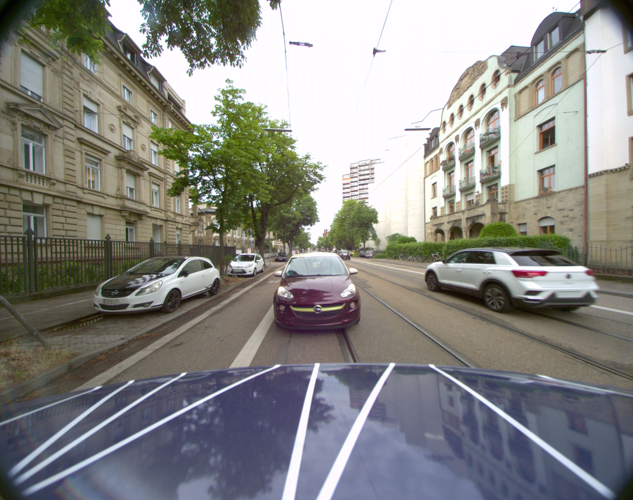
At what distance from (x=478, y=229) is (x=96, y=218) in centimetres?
3238

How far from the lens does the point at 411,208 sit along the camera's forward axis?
4026 cm

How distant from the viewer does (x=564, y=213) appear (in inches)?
604

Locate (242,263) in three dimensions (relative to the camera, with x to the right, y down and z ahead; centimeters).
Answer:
(-475, 71, 1395)

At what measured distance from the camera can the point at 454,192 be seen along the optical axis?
2611 cm

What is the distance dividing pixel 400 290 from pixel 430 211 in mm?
28321

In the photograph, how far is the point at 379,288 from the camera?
9124 millimetres

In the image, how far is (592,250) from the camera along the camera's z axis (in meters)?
13.7

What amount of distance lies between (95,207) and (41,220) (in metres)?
2.92

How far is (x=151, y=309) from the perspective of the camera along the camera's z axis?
5.30 m

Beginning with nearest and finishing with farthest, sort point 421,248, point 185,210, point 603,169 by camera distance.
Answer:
point 603,169, point 421,248, point 185,210

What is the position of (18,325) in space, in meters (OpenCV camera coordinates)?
(-6.74, 1.64, 5.01)

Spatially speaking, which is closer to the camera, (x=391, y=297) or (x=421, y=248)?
(x=391, y=297)

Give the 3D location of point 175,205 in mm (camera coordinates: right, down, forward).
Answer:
(-15146, -4937, 23644)

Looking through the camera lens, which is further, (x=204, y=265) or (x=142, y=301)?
(x=204, y=265)

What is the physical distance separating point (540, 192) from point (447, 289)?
1783cm

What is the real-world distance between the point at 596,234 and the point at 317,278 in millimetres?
18743

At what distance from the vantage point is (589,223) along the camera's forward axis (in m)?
13.8

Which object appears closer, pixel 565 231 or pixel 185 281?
pixel 185 281

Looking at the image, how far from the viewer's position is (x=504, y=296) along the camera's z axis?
4842mm

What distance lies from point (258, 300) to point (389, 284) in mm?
5906

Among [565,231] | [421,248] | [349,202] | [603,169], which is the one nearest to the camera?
[603,169]

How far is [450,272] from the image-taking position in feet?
22.0
